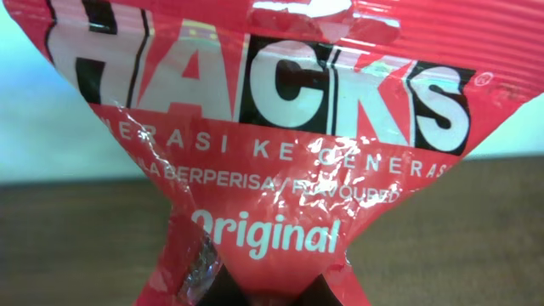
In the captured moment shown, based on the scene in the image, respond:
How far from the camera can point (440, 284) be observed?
24.7cm

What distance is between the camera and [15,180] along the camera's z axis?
289 mm

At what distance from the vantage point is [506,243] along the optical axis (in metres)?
0.270

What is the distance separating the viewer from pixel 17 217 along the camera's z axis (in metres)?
0.269

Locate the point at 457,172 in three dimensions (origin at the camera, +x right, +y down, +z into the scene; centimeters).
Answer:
(21.3, 2.3, 30.9)

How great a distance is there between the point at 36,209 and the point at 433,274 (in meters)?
0.389

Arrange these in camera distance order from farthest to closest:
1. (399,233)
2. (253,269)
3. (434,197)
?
(434,197)
(399,233)
(253,269)

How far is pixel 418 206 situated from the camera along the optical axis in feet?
0.944

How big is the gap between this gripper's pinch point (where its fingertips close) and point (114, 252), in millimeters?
223

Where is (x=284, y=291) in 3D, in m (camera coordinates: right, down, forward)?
(0.003, 0.033, 0.064)

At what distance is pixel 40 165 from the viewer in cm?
28.7

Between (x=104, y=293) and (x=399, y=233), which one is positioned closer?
(x=104, y=293)

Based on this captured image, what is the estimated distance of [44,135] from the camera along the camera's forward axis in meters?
0.276

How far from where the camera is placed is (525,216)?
11.24 inches

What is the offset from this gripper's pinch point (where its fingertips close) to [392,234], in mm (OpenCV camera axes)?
(121, 46, 175)

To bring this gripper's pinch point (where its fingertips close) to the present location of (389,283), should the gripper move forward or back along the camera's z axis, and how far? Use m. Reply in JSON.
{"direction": "forward", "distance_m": 0.152}

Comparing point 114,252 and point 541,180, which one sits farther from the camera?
point 541,180

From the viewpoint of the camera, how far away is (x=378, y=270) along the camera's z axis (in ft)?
0.827

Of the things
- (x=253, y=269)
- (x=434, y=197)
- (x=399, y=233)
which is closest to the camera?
(x=253, y=269)

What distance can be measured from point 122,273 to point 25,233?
0.107 meters

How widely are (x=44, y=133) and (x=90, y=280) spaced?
6.05 inches

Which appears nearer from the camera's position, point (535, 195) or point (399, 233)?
point (399, 233)

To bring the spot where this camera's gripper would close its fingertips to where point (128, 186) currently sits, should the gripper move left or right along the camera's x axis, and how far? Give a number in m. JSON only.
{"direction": "left", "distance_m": 0.148}

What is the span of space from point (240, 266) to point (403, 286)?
0.790 feet

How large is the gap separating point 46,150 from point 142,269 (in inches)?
6.37

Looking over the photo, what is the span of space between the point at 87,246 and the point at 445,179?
37.5 cm

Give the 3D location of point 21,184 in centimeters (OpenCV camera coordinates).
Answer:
(-26.1, 3.4, 28.8)
